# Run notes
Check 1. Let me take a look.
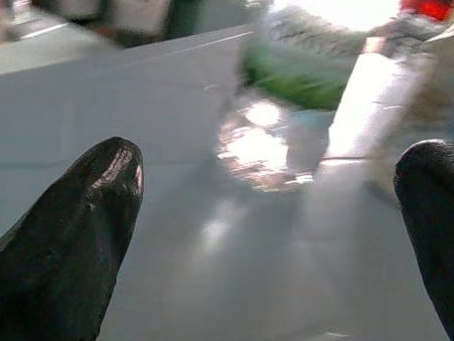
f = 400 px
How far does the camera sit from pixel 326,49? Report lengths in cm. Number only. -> 16.6
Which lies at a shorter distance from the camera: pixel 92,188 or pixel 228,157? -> pixel 92,188
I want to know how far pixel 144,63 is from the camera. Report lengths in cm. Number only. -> 31.9
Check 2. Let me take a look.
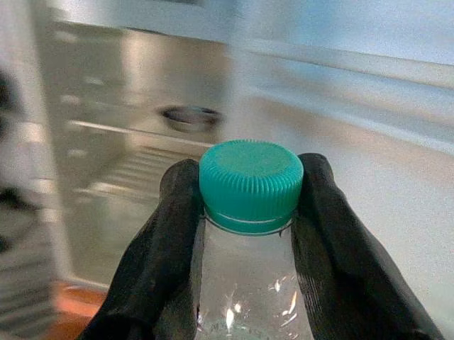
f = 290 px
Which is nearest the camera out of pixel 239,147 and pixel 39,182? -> pixel 239,147
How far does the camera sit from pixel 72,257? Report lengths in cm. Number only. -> 68.6
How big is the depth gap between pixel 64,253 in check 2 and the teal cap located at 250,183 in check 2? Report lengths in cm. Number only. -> 58.8
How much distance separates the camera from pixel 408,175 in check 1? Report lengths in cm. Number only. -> 9.2
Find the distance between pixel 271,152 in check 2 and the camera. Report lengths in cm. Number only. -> 8.7
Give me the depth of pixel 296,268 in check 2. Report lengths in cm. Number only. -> 8.7
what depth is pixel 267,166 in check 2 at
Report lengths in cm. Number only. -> 7.9
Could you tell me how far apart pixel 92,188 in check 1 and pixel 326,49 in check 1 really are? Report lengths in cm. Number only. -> 12.6
